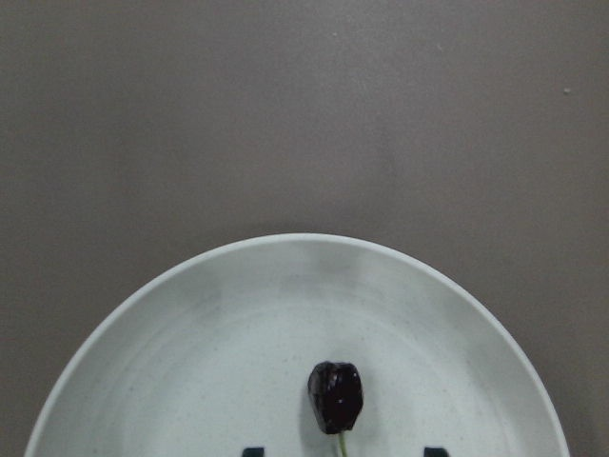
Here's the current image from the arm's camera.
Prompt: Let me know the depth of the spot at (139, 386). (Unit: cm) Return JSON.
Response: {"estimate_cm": 17.2}

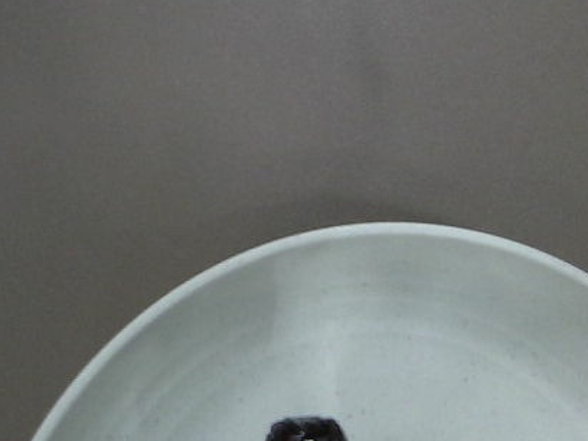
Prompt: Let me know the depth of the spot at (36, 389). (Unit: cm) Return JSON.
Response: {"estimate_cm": 17.8}

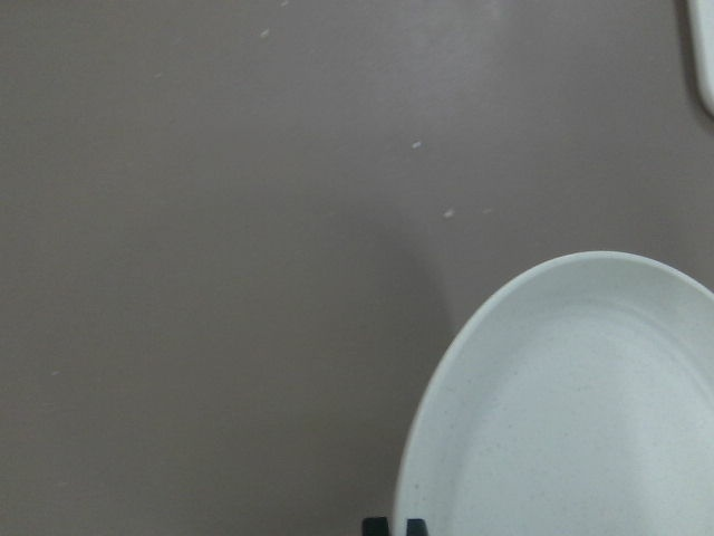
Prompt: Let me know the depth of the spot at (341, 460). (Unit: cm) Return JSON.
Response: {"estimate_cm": 28.3}

